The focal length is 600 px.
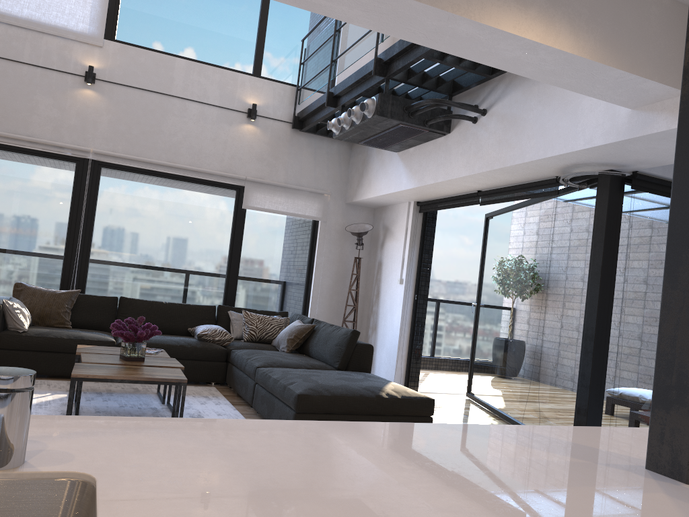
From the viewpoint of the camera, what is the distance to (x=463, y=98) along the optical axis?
5087mm

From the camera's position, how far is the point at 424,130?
204 inches

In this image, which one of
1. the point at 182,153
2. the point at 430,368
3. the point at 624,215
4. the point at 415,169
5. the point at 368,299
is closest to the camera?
the point at 624,215

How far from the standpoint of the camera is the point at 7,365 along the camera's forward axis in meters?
4.80

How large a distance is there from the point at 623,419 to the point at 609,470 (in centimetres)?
347

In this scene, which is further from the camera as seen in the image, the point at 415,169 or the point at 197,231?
the point at 197,231

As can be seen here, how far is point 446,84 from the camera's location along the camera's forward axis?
16.9 feet

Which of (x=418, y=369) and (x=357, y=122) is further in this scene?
(x=418, y=369)

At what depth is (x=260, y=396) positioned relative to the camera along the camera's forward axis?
14.4ft

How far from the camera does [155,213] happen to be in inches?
255

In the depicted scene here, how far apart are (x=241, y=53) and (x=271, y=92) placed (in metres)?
0.55

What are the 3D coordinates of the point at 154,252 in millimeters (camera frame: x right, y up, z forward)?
(-2064, 169, 6478)

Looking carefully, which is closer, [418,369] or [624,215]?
[624,215]

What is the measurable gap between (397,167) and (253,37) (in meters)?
2.42

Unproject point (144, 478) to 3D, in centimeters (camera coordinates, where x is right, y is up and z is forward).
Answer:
(-29, -30, 85)

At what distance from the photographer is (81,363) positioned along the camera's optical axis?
379cm

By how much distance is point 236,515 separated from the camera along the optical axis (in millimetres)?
759

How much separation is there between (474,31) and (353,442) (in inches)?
83.3

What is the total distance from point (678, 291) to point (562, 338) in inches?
140

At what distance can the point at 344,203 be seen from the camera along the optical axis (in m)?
7.25

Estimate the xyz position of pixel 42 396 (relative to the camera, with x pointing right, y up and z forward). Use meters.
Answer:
(-2.16, -0.92, 4.27)

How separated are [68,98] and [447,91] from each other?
150 inches

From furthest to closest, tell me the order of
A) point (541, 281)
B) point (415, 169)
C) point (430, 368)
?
point (430, 368)
point (415, 169)
point (541, 281)
